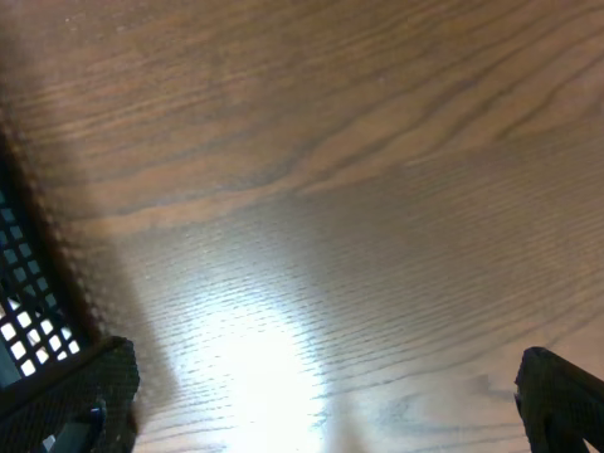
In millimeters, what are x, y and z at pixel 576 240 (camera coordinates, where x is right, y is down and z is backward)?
(208, 11, -296)

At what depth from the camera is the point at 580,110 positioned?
275 mm

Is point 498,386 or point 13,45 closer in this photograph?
point 13,45

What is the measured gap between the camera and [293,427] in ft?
1.088

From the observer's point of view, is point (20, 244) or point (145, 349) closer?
point (20, 244)

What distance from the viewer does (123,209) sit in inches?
11.52

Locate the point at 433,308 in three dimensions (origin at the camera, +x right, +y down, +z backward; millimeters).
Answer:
(101, 63, -309)

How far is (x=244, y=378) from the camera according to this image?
322mm

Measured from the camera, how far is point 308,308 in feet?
1.013

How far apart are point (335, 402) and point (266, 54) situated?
265 millimetres

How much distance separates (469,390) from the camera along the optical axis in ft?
1.063

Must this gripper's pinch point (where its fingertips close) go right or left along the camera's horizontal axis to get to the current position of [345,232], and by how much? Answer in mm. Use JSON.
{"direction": "right", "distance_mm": 27}

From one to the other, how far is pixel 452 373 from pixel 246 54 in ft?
0.930

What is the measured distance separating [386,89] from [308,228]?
0.110m

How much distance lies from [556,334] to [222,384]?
26.8 centimetres

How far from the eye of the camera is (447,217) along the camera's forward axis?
29.3 centimetres

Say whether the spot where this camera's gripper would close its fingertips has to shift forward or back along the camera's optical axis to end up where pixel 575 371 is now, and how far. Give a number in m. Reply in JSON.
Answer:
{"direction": "back", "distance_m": 0.020}

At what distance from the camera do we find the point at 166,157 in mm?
284

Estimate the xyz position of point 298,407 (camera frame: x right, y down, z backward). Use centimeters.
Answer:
(-0.2, 14.5, -32.7)

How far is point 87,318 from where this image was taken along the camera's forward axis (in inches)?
12.19

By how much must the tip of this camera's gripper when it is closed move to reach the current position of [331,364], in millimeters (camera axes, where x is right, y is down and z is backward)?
(19, 73, -224)

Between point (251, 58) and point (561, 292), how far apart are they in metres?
0.288

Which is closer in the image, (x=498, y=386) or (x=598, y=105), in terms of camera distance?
(x=598, y=105)

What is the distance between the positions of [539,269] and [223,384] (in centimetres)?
26.0

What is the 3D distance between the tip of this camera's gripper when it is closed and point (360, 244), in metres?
0.207
